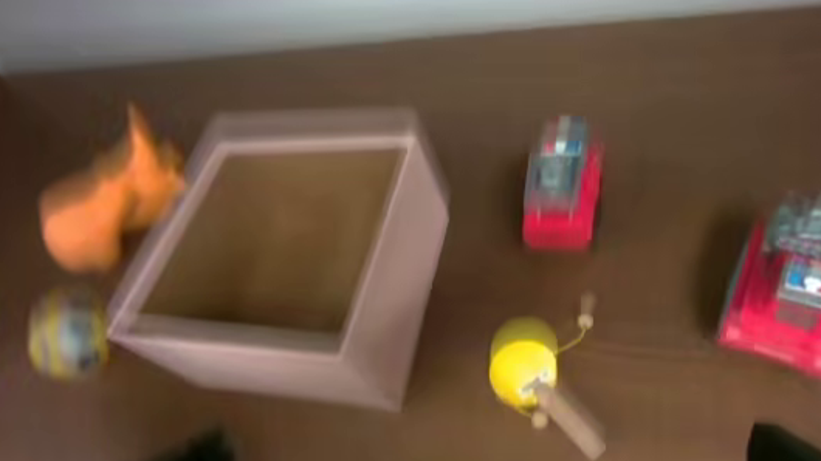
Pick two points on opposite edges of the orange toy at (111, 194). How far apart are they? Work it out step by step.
Real size ≈ 15.5 cm
Edge pixels: (52, 254), (163, 144)
Apparent size = √((163 - 52)² + (254 - 144)²) = 156 px
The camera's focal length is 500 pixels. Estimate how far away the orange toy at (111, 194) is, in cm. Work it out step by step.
Distance = focal length × real size / apparent size = 500 × 15.5 / 156 = 49.7 cm
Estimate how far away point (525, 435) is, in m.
0.349
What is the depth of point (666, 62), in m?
0.526
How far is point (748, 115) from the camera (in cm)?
46.4
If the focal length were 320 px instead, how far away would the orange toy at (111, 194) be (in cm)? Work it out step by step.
Distance = focal length × real size / apparent size = 320 × 15.5 / 156 = 31.8 cm
